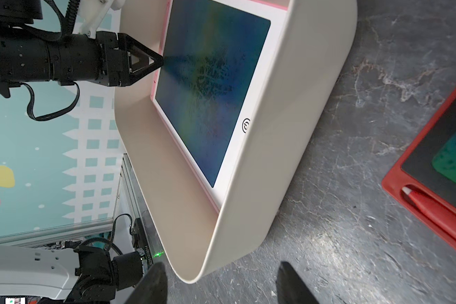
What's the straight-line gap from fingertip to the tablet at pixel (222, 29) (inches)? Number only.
9.4
